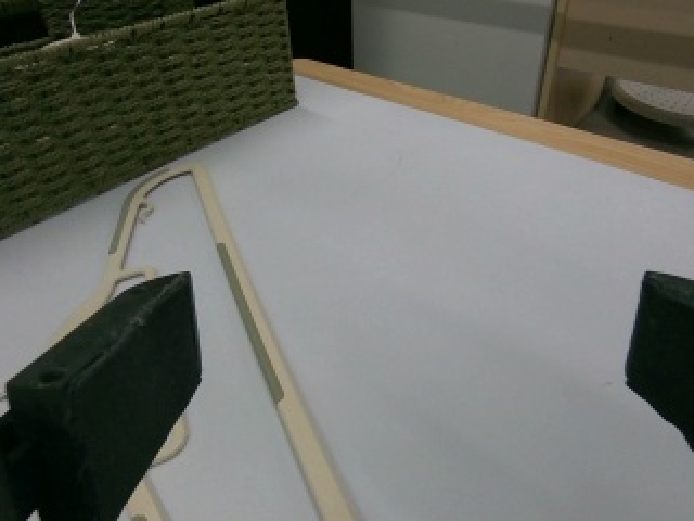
The camera sees point (463, 179) at a depth of 39.8 cm.
Point (200, 103) is at a depth of 45.2 cm.
In this image, the depth of point (682, 287) is roughly 8.1 cm.
From the camera's viewpoint, the closer of point (653, 354) and point (528, 42) is point (653, 354).
